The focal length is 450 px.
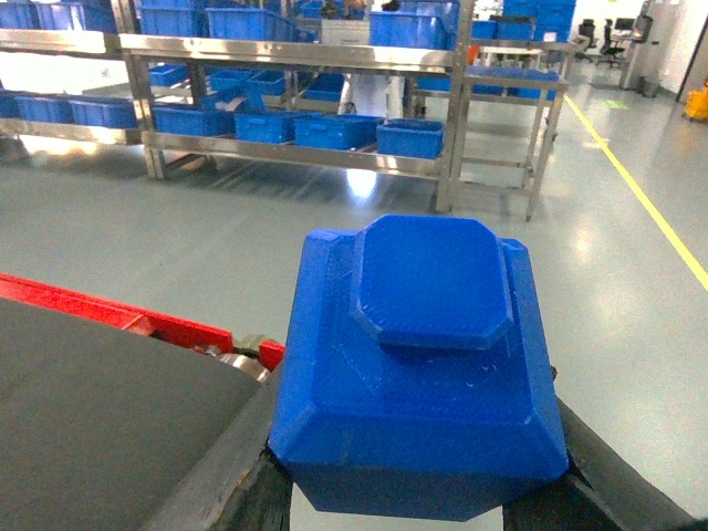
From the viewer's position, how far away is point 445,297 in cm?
6.4

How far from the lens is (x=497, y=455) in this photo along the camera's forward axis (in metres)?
0.065

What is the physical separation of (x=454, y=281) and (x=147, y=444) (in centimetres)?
34.6

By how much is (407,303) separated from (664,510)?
4.5 centimetres

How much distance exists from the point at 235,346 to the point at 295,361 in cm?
40.5

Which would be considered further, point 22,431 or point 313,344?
point 22,431

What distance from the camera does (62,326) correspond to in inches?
17.10

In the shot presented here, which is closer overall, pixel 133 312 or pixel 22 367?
pixel 22 367

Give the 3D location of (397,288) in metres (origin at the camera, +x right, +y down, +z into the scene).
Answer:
(0.005, 0.002, 0.064)

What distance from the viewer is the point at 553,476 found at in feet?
0.214

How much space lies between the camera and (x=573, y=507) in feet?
0.205

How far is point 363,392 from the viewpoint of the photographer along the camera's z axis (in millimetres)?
64

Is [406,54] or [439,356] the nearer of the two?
[439,356]

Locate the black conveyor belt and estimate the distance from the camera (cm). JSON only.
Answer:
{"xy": [100, 419], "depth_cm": 34.8}

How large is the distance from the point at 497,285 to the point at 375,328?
0.019m

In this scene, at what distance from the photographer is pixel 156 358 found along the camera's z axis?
1.338 ft

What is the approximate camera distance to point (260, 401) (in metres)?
0.074

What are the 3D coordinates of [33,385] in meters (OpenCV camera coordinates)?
(-0.274, 0.091, 0.371)
